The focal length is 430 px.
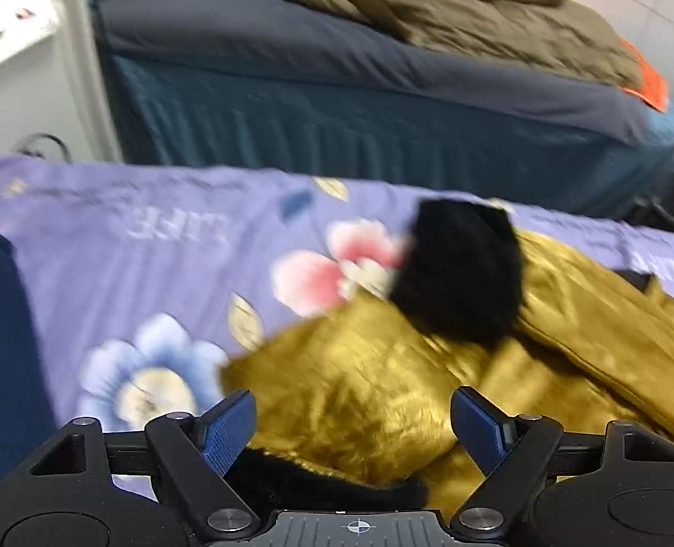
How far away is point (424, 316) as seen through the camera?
324 mm

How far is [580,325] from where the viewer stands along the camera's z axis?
0.31 m

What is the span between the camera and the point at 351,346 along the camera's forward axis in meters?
0.27

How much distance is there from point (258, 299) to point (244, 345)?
0.05 metres

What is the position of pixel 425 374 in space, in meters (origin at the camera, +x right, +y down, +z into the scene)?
(0.055, 0.063, 0.260)

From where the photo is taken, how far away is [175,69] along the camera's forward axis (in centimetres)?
86.6

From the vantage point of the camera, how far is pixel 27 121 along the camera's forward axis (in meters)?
0.49

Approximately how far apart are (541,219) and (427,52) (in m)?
0.44

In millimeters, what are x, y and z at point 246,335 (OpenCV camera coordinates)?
(-73, 50, 341)

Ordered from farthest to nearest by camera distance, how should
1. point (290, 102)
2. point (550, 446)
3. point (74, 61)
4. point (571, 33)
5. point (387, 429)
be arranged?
point (290, 102)
point (571, 33)
point (74, 61)
point (387, 429)
point (550, 446)

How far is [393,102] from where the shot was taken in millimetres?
797

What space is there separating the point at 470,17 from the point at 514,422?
833 millimetres

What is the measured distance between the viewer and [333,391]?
0.25 meters

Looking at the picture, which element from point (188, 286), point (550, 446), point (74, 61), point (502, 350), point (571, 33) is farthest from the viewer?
point (571, 33)

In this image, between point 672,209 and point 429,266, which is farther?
point 672,209

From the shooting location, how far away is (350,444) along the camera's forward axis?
9.17 inches

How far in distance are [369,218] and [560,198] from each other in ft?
1.94

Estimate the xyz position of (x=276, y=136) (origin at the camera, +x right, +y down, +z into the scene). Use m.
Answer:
(-0.139, -0.314, 0.946)

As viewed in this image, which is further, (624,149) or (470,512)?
(624,149)

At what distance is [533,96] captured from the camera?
688 millimetres

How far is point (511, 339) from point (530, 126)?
0.58m

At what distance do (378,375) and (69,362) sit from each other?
25.4cm

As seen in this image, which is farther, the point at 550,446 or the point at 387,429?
the point at 387,429
